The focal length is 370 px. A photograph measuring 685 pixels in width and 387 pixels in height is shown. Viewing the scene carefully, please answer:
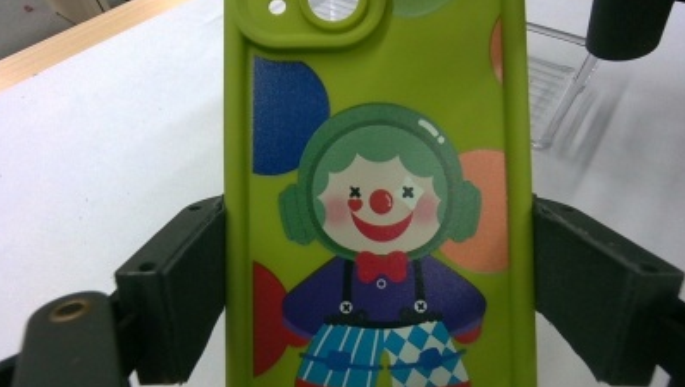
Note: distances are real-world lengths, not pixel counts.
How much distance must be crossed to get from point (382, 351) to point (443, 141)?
48 mm

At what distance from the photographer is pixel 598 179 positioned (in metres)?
0.221

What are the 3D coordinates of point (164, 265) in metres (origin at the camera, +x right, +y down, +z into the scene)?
(-0.029, 0.012, 0.062)

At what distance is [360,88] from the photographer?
0.273 feet

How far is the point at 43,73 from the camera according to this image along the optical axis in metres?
0.310

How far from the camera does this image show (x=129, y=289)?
0.061 m

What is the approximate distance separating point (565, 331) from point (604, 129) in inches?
8.89

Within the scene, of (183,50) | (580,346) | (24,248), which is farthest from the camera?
(183,50)

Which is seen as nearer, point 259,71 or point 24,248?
point 259,71

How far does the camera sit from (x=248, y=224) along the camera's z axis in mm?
84

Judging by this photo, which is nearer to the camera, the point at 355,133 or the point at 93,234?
the point at 355,133

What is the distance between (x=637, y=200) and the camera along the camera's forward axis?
211 millimetres

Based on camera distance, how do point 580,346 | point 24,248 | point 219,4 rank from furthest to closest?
point 219,4, point 24,248, point 580,346

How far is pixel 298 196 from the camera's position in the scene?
83mm

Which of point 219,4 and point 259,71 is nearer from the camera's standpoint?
point 259,71

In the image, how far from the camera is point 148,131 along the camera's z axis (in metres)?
0.263

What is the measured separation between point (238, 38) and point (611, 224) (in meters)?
0.215

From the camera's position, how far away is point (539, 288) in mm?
83

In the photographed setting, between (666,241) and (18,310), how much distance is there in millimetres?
337

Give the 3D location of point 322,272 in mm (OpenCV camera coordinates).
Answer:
(-4, 17, 83)

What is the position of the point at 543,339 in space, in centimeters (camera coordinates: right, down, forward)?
(9.2, 6.7, 17.0)

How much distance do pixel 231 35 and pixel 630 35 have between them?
0.142 m

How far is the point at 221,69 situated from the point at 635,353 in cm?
31.3
